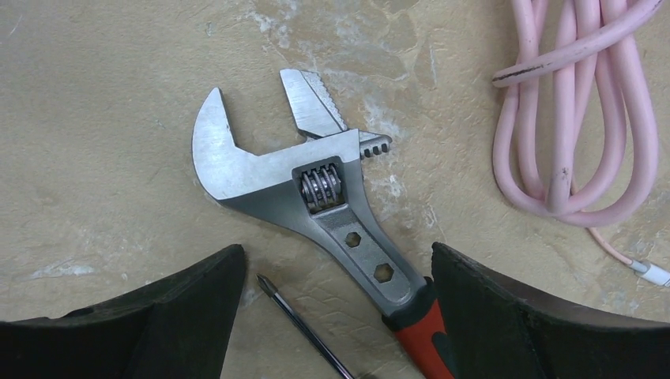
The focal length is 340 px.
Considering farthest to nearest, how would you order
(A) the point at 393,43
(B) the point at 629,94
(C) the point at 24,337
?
(A) the point at 393,43 → (B) the point at 629,94 → (C) the point at 24,337

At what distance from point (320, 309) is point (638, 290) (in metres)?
0.17

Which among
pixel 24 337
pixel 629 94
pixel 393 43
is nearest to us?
pixel 24 337

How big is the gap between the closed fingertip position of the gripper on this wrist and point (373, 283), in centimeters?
2.2

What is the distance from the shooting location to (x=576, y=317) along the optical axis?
69 mm

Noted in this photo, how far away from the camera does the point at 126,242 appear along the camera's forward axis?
0.15m

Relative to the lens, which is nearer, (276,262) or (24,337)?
(24,337)

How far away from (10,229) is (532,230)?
23.6 cm

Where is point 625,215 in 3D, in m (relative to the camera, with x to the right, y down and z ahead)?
(0.121, 0.009, 0.144)

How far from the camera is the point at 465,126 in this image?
0.542 feet

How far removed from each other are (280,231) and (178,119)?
65mm

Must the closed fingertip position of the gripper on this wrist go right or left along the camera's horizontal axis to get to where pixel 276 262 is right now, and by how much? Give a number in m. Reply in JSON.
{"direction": "left", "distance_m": 0.027}

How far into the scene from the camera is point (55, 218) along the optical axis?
0.14m

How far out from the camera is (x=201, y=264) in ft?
0.37

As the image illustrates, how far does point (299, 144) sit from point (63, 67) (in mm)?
100

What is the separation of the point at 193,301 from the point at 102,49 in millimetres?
115

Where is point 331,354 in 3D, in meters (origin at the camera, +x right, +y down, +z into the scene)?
(-0.005, 0.075, 0.160)

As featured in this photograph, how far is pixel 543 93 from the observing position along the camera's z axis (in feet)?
0.56

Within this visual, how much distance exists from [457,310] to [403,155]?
0.07 metres

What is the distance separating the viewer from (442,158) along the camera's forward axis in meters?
0.17

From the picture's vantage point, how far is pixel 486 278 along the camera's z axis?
0.10m

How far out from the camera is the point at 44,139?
0.14 meters

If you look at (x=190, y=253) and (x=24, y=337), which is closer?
(x=24, y=337)

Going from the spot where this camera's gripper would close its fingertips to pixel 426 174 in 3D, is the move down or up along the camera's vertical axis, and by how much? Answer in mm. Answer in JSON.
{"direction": "up", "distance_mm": 35}

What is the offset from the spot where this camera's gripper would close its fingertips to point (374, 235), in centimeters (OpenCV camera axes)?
(1.7, -0.8, 0.4)

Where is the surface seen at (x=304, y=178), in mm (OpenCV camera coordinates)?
(-15, -7, 142)

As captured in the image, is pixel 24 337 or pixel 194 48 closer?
pixel 24 337
